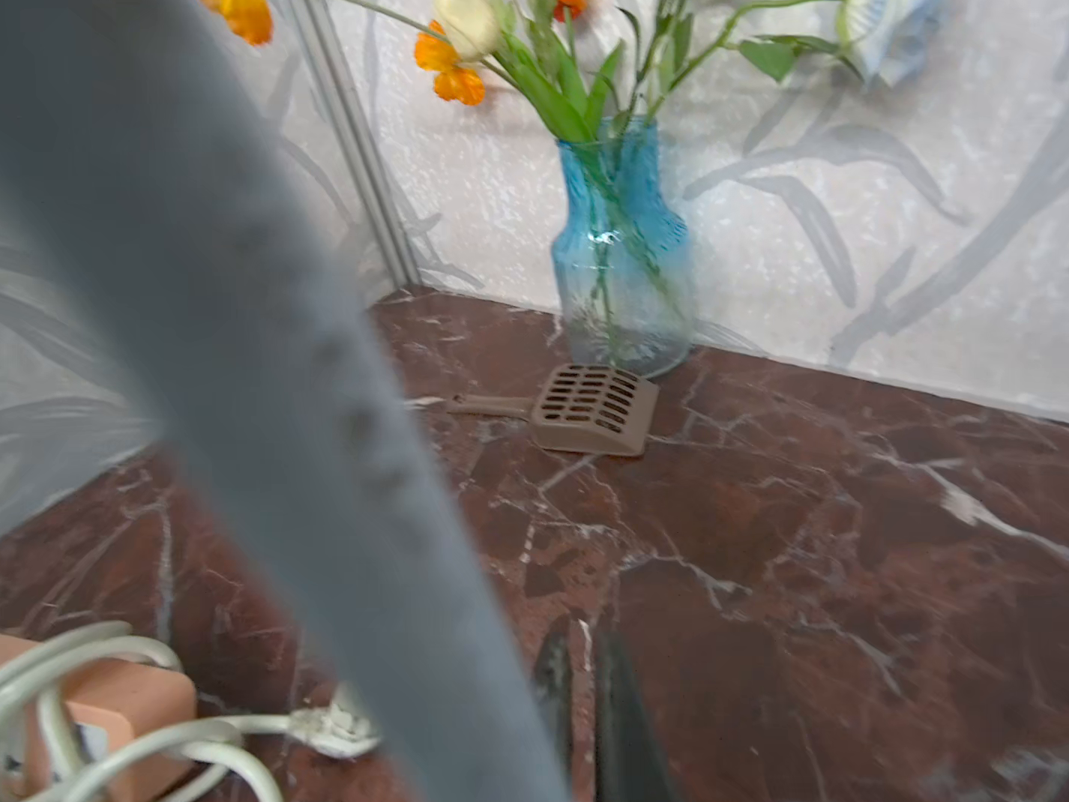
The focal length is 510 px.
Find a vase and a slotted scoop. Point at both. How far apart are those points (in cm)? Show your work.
Vase: at (623, 241), depth: about 42.3 cm
Slotted scoop: at (588, 413), depth: about 40.6 cm
Gap in the image plane: about 13.6 cm
Depth gap = 42.3 - 40.6 = 1.7 cm
Distance = sqrt(gap in the image plane^2 + depth gap^2) = sqrt(13.6^2 + 1.7^2) = 13.7 cm
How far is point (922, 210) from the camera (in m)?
0.371
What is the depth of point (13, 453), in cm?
47.6
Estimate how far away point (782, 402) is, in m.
0.412
